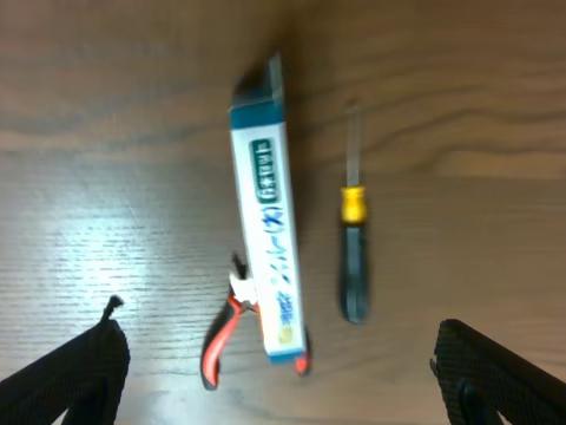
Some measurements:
Prompt: How far should you strafe to line up with the screwdriver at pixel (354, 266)? A rough figure will do.
Response: right by 5 cm

Prompt: Along the approach direction, how far must the gripper still advance to reach the screwdriver? A rough figure will do.
Response: 14 cm

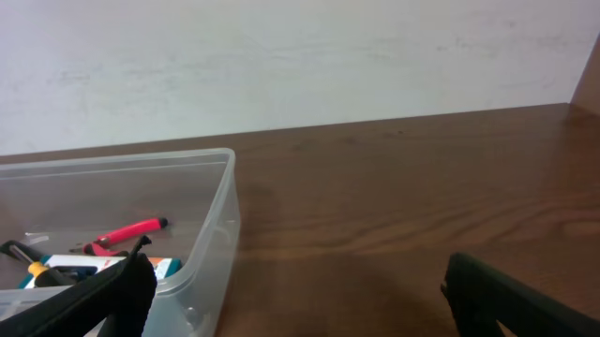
Prompt: How far should you strafe to line up with the screwdriver? A rough figure will do.
Response: left by 21 cm

Prompt: Along the approach direction, how far must the gripper still advance to reach the screwdriver? A rough figure will do.
Response: 12 cm

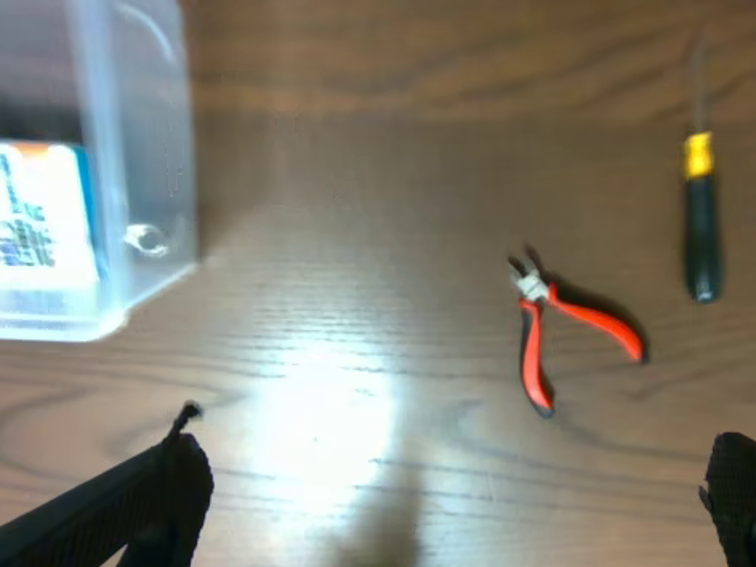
Prompt: How far should you strafe to line up with the screwdriver? A rough figure will do.
Response: right by 15 cm

Prompt: Along the approach direction, how far must the gripper still advance to reach the screwdriver? A rough figure will do.
Response: 21 cm

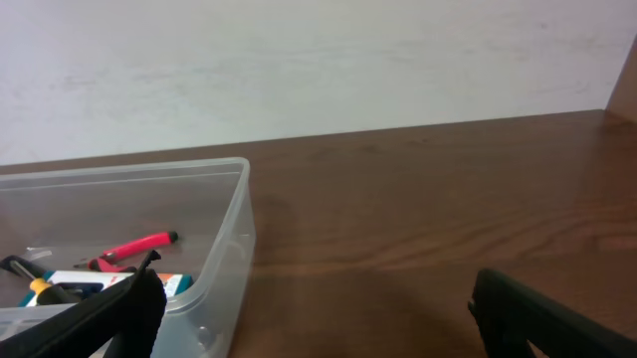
Prompt: How far should you strafe to line up with the screwdriver at pixel (52, 294)? A rough figure will do.
Response: left by 21 cm

Prompt: Along the approach direction, how far must the gripper still advance to reach the screwdriver at pixel (52, 294)? A rough figure will do.
Response: 12 cm

